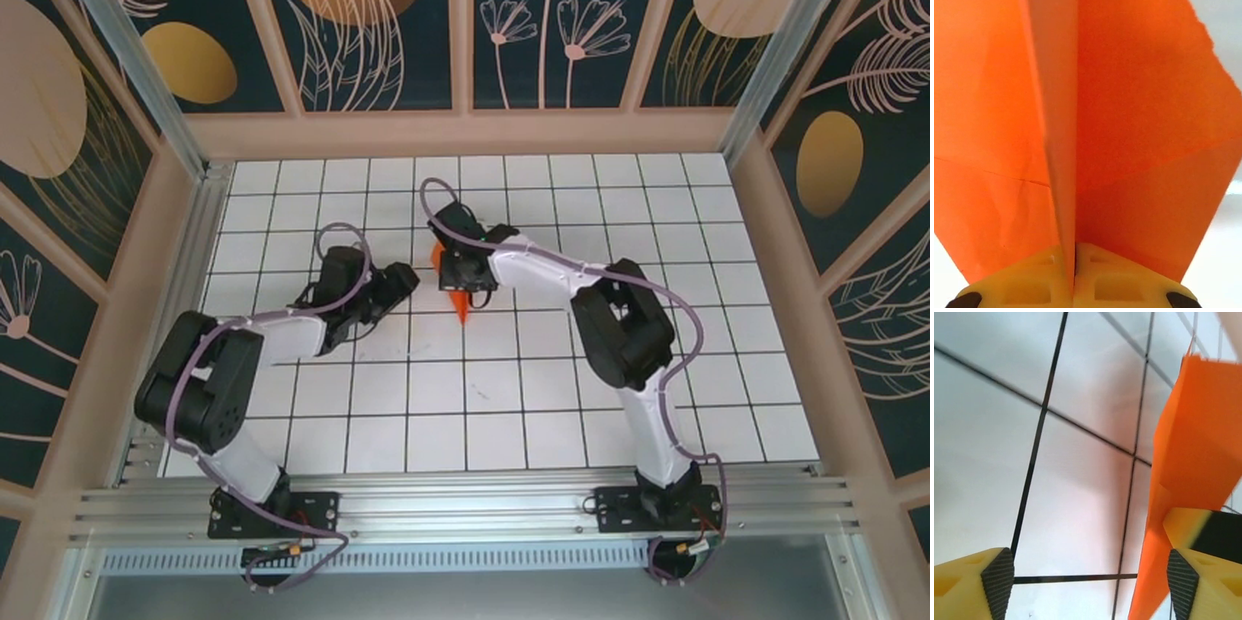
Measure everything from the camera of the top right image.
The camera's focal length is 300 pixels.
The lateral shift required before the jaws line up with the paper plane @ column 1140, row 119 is 26 mm right.
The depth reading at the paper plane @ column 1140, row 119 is 111 mm.
